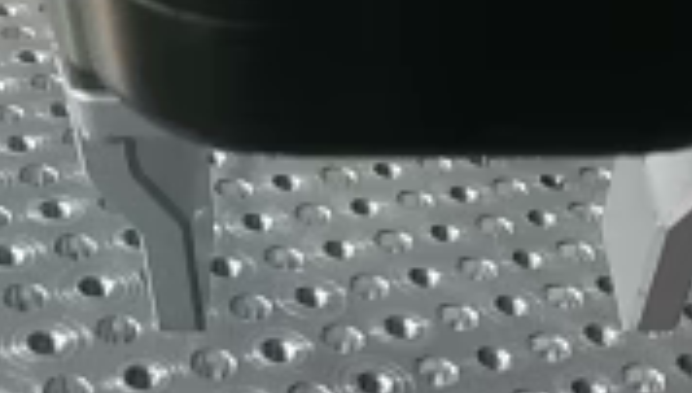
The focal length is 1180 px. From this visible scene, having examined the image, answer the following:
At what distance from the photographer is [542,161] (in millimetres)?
316

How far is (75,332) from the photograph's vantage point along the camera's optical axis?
22.5 cm

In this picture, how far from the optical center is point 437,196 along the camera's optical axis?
11.47 inches

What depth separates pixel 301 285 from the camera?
25.0 centimetres

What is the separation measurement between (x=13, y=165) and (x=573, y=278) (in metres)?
0.131

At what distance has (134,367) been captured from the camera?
0.220 meters

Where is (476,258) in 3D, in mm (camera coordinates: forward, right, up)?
(271, 30, -14)

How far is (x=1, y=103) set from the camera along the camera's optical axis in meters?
0.291

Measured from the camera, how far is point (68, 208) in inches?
10.25

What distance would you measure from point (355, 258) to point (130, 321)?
0.056 m

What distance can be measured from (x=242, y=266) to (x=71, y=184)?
0.046m

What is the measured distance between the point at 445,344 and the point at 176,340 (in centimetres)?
5.5

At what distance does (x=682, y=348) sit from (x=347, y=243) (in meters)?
0.076

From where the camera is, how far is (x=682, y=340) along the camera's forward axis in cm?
25.8

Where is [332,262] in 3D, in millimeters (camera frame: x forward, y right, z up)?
(260, -3, -15)

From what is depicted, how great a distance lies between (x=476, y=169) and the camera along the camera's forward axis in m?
0.306

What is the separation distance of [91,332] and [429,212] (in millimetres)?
94

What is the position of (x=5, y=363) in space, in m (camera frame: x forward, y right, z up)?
(0.214, -0.062, -0.031)
